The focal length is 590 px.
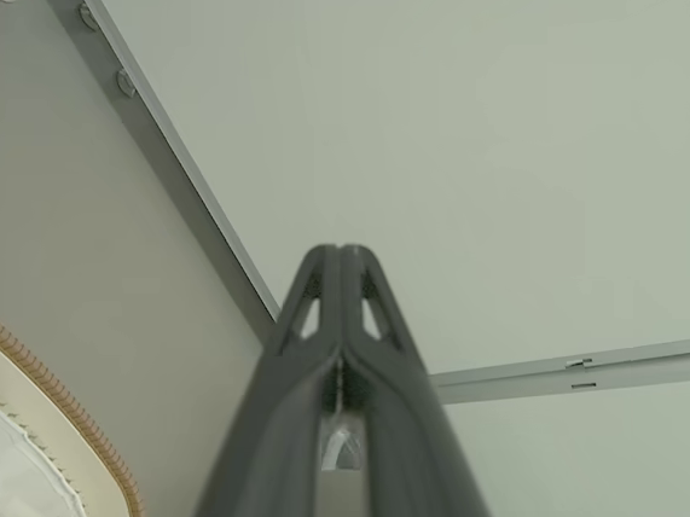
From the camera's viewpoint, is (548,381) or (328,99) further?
(548,381)

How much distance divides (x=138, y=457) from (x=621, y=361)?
666mm

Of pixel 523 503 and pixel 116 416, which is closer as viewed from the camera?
pixel 116 416

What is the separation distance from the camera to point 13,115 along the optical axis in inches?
23.75

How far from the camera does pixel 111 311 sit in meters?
0.687

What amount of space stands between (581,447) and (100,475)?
791 mm

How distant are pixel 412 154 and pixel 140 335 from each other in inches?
15.68

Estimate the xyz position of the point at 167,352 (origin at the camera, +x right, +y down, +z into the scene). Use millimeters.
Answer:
(-228, 121, 764)

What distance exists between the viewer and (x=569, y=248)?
0.751 metres

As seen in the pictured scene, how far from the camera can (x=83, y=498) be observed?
18.72 inches

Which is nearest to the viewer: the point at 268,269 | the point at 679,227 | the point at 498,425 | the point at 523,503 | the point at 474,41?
the point at 474,41

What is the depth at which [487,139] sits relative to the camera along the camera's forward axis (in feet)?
2.217

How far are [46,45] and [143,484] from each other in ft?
1.716

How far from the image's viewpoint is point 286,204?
2.547 ft

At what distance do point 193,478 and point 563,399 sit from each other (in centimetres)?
55.8

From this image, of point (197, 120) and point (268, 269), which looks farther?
point (268, 269)

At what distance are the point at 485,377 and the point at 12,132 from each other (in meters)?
0.730

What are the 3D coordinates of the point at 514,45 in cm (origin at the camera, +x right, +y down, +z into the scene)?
(17.6, -22.1, 60.4)

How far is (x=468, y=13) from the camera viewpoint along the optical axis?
59.2 centimetres

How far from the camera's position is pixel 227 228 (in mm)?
817

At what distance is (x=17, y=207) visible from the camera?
587mm

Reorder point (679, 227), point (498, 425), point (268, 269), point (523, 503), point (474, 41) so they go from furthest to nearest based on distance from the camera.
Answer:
point (523, 503), point (498, 425), point (268, 269), point (679, 227), point (474, 41)

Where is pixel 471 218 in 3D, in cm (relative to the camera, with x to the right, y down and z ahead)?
(16.1, -5.2, 74.5)
